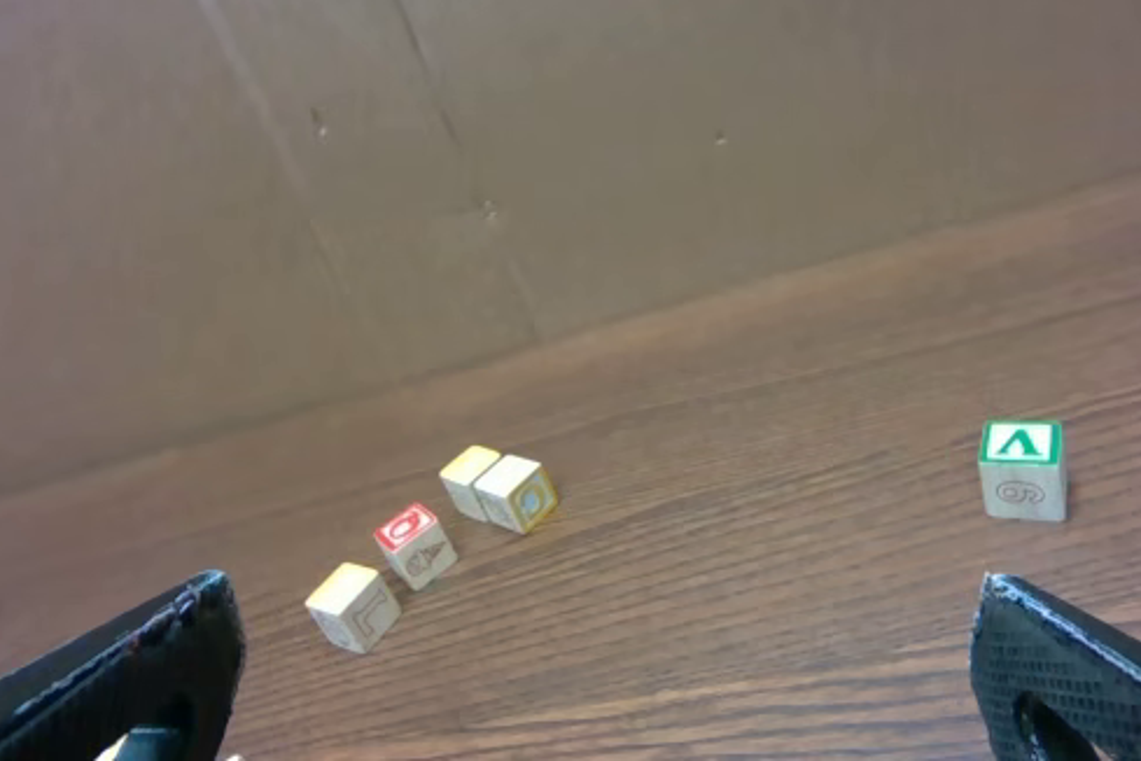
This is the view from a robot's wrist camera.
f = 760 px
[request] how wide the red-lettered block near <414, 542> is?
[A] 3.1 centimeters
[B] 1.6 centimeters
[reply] A
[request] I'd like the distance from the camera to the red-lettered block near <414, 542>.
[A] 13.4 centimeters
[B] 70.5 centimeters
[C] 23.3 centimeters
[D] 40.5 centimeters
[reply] D
